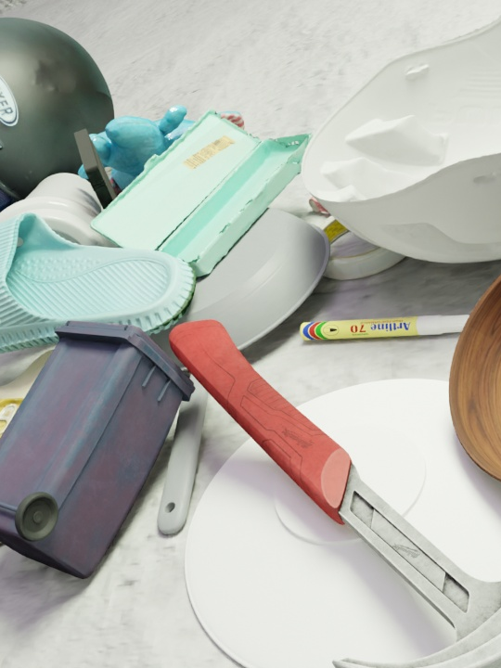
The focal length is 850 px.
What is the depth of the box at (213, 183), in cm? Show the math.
Edge pixels: (92, 225), (308, 137)
Actual span parallel to the image plane ≈ 21.3 cm
Span in the image = √((308 − 92)² + (225 − 137)²) = 233 px
Depth = focal length × actual span / span in the image = 850 × 21.3 / 233 = 77.7 cm
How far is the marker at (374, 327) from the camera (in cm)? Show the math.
Edge pixels: (300, 332), (465, 324)
Actual span parallel to the image plane ≈ 12.1 cm
Span in the image = √((465 − 300)² + (332 − 324)²) = 165 px
Depth = focal length × actual span / span in the image = 850 × 12.1 / 165 = 62.3 cm
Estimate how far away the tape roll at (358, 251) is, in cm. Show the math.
Edge pixels: (322, 219), (400, 261)
Actual span parallel to the image plane ≈ 7.6 cm
Span in the image = √((400 − 322)² + (261 − 219)²) = 89 px
Depth = focal length × actual span / span in the image = 850 × 7.6 / 89 = 72.6 cm
